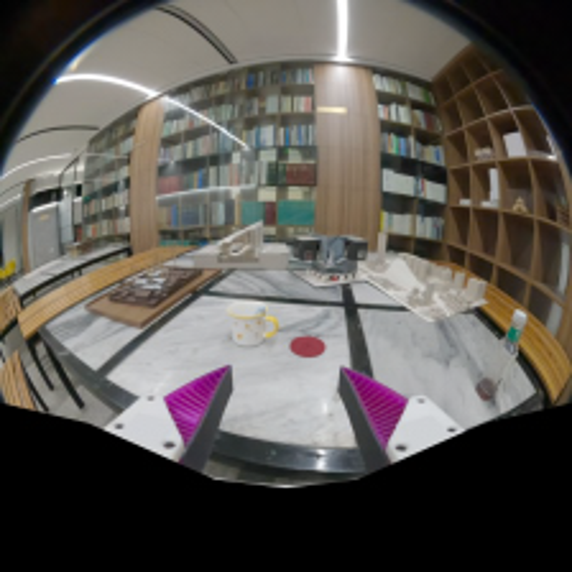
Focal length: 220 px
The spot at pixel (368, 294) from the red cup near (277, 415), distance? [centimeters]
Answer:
not in this picture
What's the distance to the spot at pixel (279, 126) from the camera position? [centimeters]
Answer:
approx. 226.9 centimeters
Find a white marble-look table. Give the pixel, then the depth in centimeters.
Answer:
(180, 358), 47.4 centimeters
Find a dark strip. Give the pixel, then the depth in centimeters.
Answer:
(358, 328), 63.1 centimeters
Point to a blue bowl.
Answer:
not in view
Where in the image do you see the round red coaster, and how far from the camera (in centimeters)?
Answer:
(307, 343), 56.2 centimeters
